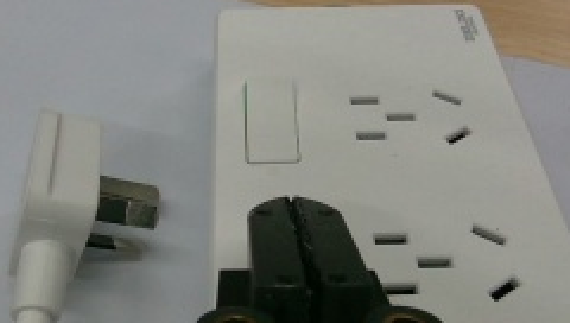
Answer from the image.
### From where this photo was taken, how far away is point 207,41? Give it in mm. Tell me briefly.
Estimated at 196 millimeters.

### distance camera the white power strip at pixel 407,162
Give it in mm. Tell me briefly.
About 135 millimeters.

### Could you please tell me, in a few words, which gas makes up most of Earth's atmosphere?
Nitrogen gas.

### How far back from the lens is the white plug at pixel 67,193? Give it in mm. Answer in a sentence.
It's 112 millimeters away.

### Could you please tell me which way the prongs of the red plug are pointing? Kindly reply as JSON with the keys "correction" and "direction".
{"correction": "The plug is white, not red.", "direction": "right"}

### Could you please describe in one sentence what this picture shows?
A dark gripper is positioned over a pale panel of electrical sockets, with a plug lying on the left.

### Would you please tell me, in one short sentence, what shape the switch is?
The switch is rectangular.

### What's the length of the vector from the white plug at pixel 67,193 to the white power strip at pixel 407,162? Give it in mm. Answer in a sentence.
It's about 83 millimeters.

